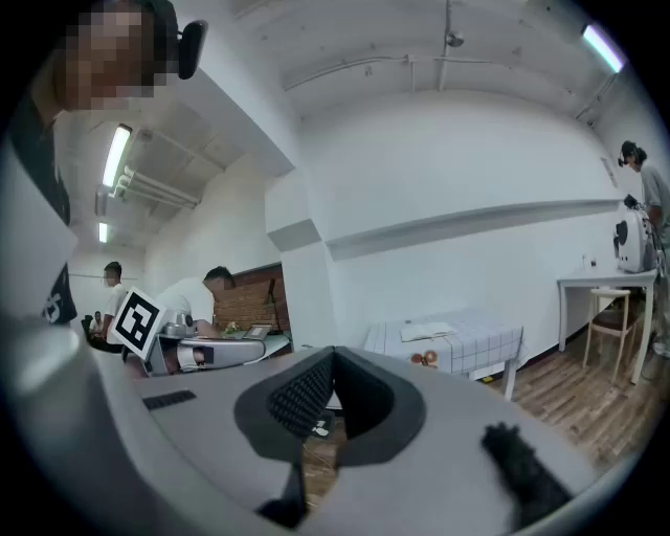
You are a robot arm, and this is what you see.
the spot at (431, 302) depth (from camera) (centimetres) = 110
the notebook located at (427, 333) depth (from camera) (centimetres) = 72
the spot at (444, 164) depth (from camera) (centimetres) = 100
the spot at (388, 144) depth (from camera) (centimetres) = 116
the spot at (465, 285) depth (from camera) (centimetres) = 103
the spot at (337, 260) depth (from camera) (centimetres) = 136
